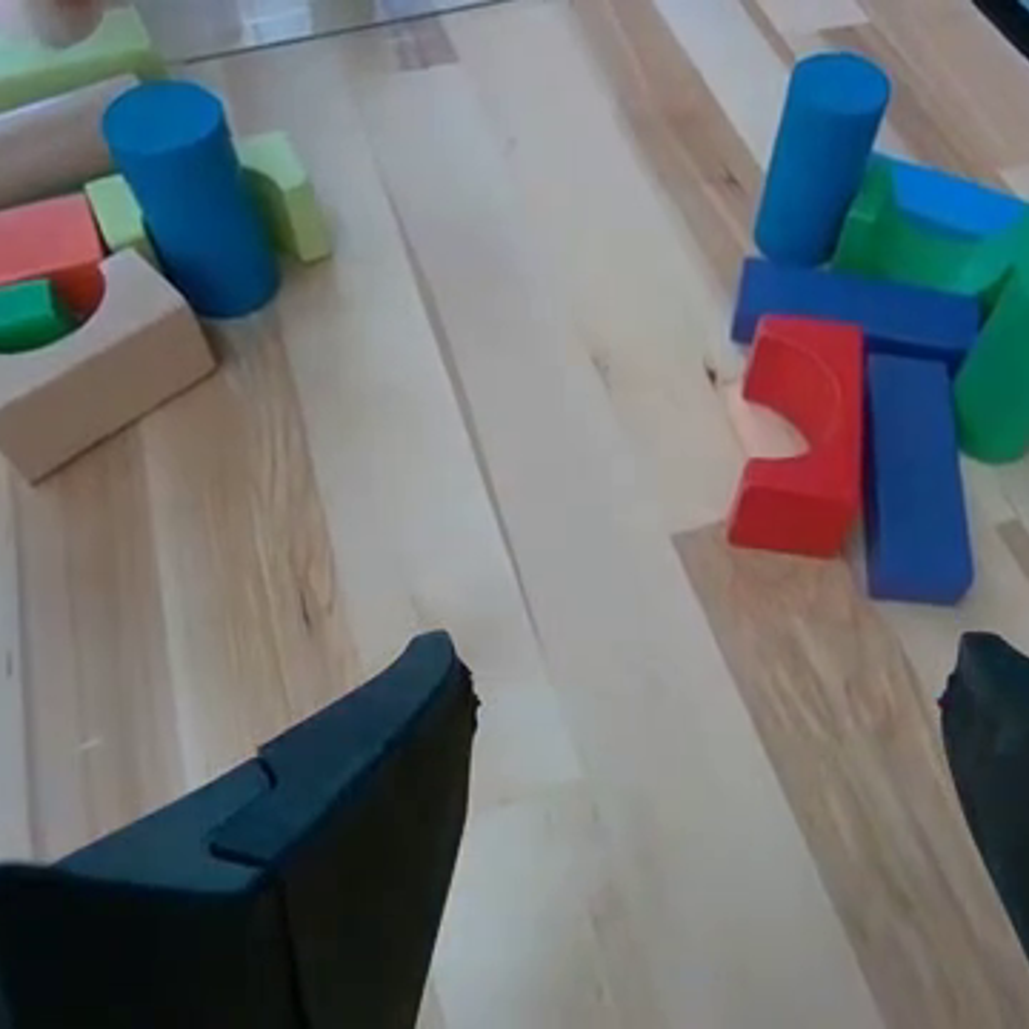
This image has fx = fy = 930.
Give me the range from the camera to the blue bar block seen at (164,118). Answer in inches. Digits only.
9.5
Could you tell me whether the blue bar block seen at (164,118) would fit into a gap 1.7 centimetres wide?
Nope.
